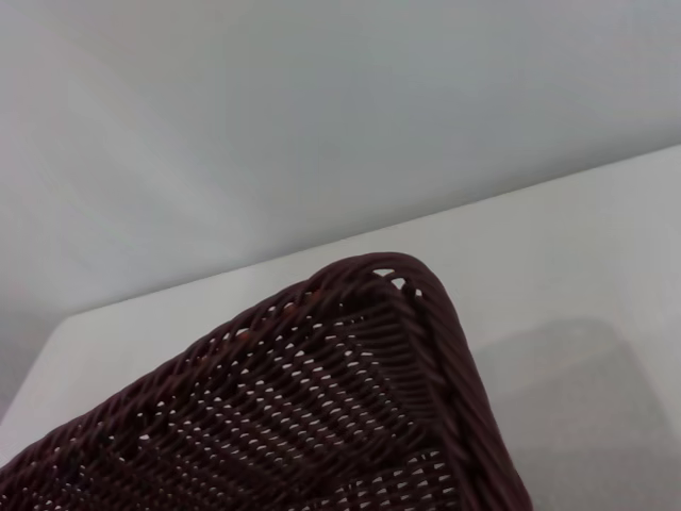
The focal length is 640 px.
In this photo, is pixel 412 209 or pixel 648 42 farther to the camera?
pixel 412 209

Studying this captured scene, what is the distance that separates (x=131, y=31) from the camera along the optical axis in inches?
15.55

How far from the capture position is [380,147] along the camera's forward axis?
0.442m

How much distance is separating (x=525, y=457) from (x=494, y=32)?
0.224 meters

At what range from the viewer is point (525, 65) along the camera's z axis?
37.2cm

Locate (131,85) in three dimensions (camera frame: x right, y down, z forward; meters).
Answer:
(-0.143, -0.114, 0.431)

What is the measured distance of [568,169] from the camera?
429 millimetres

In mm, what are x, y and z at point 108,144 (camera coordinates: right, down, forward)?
(-177, -83, 480)

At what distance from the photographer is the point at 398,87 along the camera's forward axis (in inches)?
15.72

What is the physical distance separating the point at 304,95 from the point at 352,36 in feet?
0.183

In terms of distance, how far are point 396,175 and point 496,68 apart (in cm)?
11.1

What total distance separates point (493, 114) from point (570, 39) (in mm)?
66

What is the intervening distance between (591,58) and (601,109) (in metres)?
0.038

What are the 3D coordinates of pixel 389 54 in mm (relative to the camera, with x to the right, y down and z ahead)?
(25, -119, 380)

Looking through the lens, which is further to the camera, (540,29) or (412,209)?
(412,209)

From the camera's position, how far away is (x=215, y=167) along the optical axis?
0.484m

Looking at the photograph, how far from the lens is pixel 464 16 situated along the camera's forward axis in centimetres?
35.3

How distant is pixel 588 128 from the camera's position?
1.314 ft

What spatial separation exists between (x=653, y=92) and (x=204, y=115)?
0.925 ft

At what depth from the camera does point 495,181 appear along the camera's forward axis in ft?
1.473
